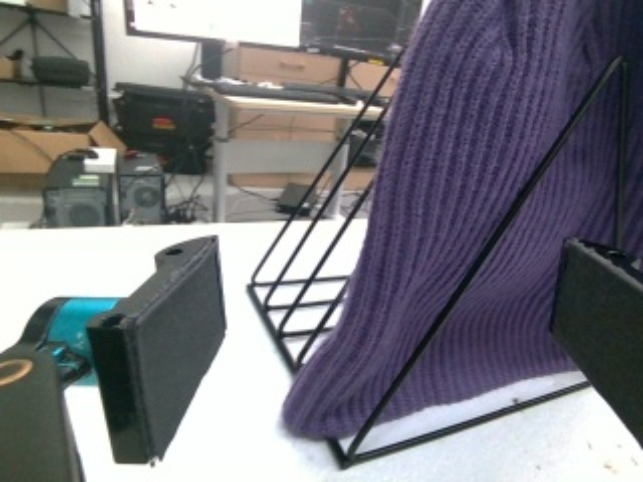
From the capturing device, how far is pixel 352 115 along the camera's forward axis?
1542 millimetres

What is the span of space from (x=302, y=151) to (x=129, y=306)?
76.48 inches

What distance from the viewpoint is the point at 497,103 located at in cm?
15.2

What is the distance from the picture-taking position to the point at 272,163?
1936 millimetres

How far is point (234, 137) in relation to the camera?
183.1cm

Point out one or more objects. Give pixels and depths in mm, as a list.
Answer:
- hat (523, 151): 162 mm
- rack (477, 270): 175 mm

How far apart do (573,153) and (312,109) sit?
4.364 ft

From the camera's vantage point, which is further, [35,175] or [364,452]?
[35,175]

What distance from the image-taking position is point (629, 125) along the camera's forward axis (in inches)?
7.46

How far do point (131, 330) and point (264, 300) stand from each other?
244mm

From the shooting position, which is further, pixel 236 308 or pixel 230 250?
pixel 230 250

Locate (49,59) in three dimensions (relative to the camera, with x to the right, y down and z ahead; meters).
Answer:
(-1.454, -0.974, 2.400)

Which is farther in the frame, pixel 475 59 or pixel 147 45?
pixel 147 45

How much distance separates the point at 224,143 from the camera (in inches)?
68.87

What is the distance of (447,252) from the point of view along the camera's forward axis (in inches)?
6.70

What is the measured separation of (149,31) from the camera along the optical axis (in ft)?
4.771

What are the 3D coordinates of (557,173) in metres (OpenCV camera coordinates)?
(0.107, -0.030, 0.191)

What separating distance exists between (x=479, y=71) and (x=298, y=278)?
22.7 cm
